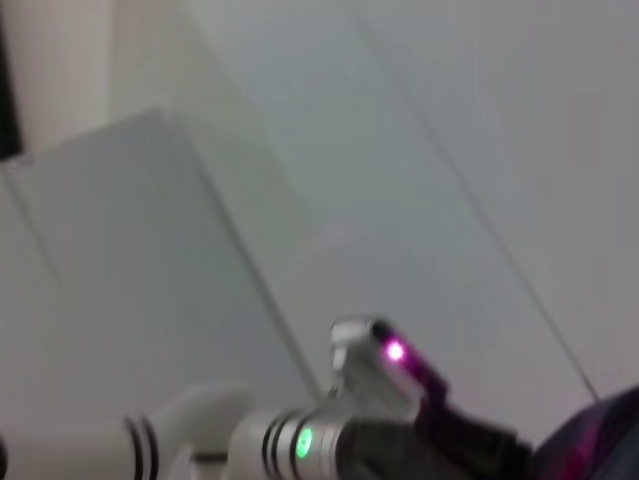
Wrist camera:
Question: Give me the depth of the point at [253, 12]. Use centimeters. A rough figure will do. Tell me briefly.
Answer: From the viewpoint of this photo, the point at [253, 12] is 107cm away.

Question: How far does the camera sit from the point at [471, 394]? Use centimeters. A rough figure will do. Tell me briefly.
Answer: The z-distance from the camera to the point at [471, 394] is 95cm.

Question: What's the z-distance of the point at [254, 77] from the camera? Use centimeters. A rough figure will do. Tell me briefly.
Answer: The camera is separated from the point at [254, 77] by 115cm.

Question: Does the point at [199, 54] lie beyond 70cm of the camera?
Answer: yes

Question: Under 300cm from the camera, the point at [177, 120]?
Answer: yes

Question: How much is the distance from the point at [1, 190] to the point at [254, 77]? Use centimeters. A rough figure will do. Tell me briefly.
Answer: The real-world distance between the point at [1, 190] and the point at [254, 77] is approximately 63cm.

